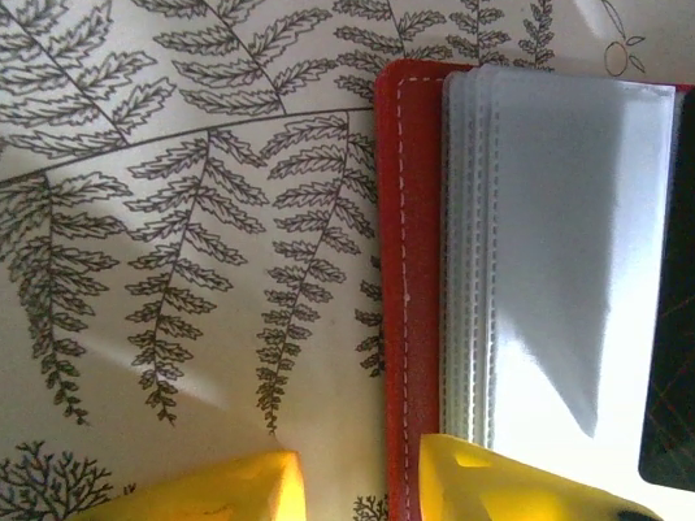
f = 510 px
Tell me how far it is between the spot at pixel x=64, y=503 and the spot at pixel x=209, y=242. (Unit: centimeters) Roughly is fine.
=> 4cm
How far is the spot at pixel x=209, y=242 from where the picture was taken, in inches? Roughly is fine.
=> 3in
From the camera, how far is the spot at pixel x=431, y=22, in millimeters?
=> 95mm
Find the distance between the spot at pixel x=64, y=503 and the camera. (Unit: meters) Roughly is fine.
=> 0.07m
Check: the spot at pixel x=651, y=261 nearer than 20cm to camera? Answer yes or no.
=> yes
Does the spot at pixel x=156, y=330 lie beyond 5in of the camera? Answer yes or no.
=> no
